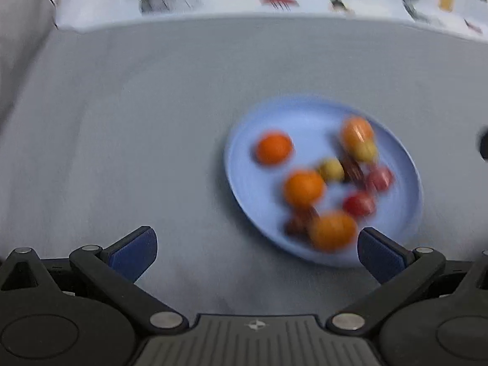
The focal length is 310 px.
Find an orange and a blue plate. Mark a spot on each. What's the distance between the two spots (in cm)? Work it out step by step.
Orange: pixel (304, 187), depth: about 26.1 cm
Blue plate: pixel (313, 121), depth: about 35.0 cm
Difference across the image: about 7.0 cm
Depth difference = 35.0 - 26.1 = 8.9 cm
Distance = sqrt(difference across the image^2 + depth difference^2) = sqrt(7.0^2 + 8.9^2) = 11.3 cm
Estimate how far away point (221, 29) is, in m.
0.483
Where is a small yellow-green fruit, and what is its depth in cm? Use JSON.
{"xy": [364, 151], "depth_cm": 29.5}
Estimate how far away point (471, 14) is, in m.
0.728
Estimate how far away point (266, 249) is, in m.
0.247
